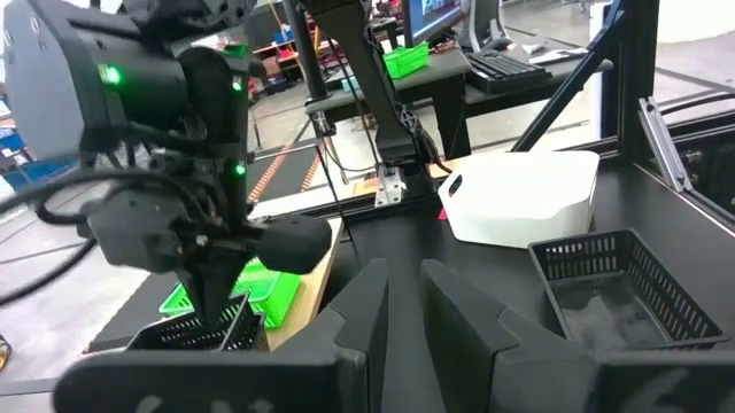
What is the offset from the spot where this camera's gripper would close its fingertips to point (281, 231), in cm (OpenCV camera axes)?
(-7.3, -0.4, 15.5)

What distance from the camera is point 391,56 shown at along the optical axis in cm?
96.4

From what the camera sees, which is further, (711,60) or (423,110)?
(711,60)

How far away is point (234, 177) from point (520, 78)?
0.84 m

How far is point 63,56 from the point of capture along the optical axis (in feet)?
0.55

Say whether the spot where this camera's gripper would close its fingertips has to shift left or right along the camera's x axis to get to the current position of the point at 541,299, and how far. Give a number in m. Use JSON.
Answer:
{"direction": "right", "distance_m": 0.184}

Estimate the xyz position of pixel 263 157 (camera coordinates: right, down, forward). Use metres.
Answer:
(-0.988, -0.479, 3.419)

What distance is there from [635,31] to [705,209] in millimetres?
261

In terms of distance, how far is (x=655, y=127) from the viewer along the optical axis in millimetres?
550

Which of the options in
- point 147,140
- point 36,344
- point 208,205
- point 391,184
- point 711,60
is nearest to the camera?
point 147,140

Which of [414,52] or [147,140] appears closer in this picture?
[147,140]

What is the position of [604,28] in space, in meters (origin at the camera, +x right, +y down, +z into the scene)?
(0.335, -0.261, 0.527)

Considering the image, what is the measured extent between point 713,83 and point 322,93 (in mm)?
2917

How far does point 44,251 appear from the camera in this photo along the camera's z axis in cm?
319.9

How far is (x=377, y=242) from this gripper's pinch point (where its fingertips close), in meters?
0.51

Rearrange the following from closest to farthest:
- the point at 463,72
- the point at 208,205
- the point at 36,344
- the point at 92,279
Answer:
the point at 208,205 → the point at 463,72 → the point at 36,344 → the point at 92,279

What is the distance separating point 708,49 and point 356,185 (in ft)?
12.34

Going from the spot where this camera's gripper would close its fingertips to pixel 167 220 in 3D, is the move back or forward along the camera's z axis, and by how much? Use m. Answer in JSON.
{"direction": "forward", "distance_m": 0.103}

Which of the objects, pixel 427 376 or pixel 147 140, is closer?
pixel 147 140

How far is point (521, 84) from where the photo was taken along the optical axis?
35.61 inches

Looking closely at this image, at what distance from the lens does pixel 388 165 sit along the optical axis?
657 millimetres

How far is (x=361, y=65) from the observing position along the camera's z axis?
512 mm

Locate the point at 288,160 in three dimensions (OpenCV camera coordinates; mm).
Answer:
(-724, -439, 3282)

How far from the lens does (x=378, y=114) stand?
1.873 ft

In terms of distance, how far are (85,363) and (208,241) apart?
236mm

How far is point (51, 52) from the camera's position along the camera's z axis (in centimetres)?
16.9

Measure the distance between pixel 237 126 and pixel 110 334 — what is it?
53.5cm
